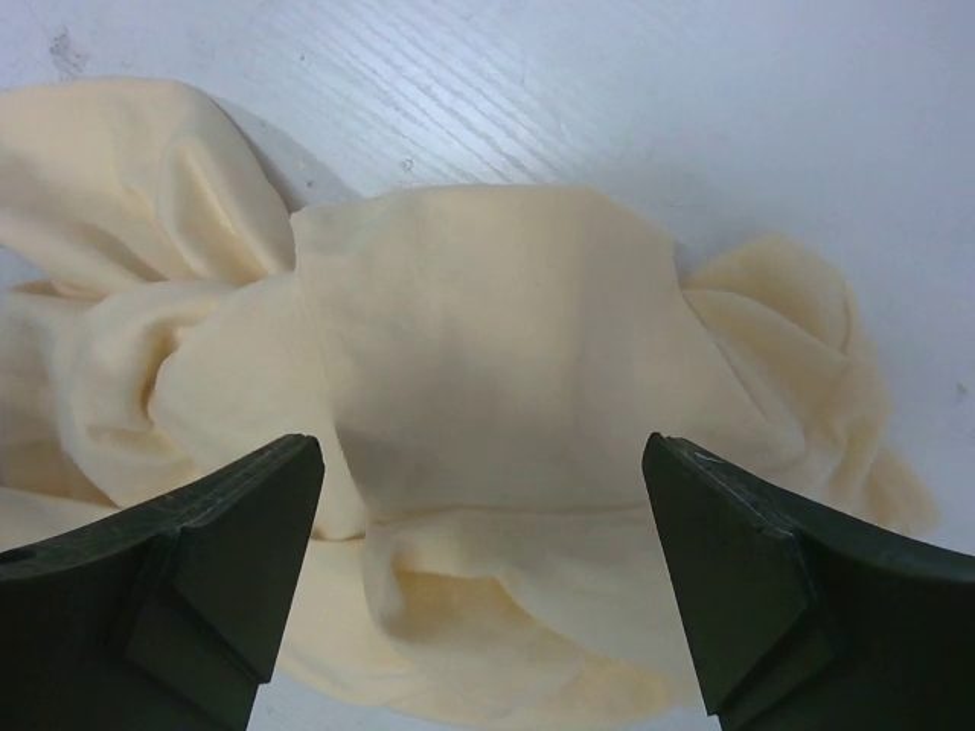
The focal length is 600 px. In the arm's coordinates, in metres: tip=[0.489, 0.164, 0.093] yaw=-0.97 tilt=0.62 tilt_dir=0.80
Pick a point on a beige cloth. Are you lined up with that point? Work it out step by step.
Beige cloth: at (482, 349)
Going straight down, the gripper lands at: (485, 406)
Offset right in the picture ≈ -0.001 m
Offset up in the picture ≈ 0.016 m
Picture right, in the arm's axes = (cos(yaw), sin(yaw)) = (cos(-0.97), sin(-0.97)) = (0.565, -0.825)
Picture up, in the arm's axes = (-sin(yaw), cos(yaw)) = (0.825, 0.565)
Move = offset right × picture right + offset up × picture up = -0.001 × (0.565, -0.825) + 0.016 × (0.825, 0.565) = (0.013, 0.010) m
New position = tip + move = (0.489, 0.164) + (0.013, 0.010) = (0.502, 0.174) m
Distance to move = √(0.013² + 0.010²) = 0.016 m
Lined up (within 0.02 m)? 0.016 < 0.02, so yes
